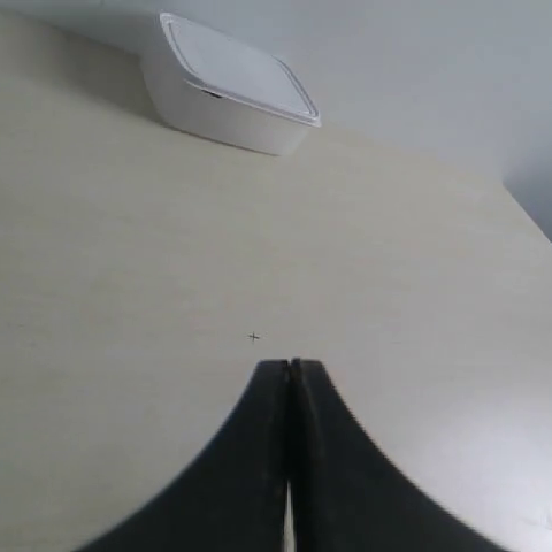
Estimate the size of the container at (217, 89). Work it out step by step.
True size ≈ 20.4 cm
Edge pixels: (141, 58), (317, 126)
Size in the image = √((317 − 141)² + (126 − 58)²) = 189 px
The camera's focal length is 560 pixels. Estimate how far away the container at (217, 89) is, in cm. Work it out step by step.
Depth = focal length × true size ÷ size in the image = 560 × 20.4 ÷ 189 = 60.4 cm
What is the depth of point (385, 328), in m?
0.536
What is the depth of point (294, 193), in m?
0.622
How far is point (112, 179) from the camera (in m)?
0.466
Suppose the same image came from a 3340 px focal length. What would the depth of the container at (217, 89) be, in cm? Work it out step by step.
Depth = focal length × true size ÷ size in the image = 3340 × 20.4 ÷ 189 = 360.5 cm
